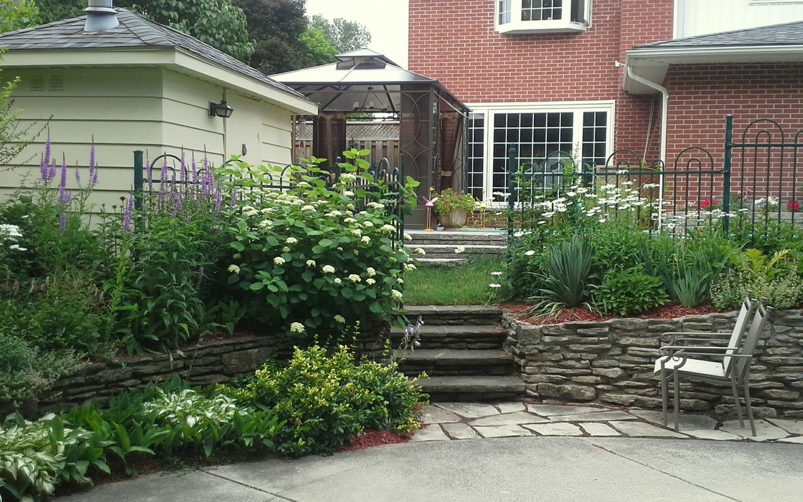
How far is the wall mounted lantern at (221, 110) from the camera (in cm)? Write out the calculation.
Endpoints: (208, 109), (233, 109)
Physical span: about 26.0 cm
Span in pixels = 233 - 208 = 25 px
Focal length: about 720 px
Distance from the camera = focal length * physical span / span in pixels = 720 * 26.0 / 25 = 748.8 cm
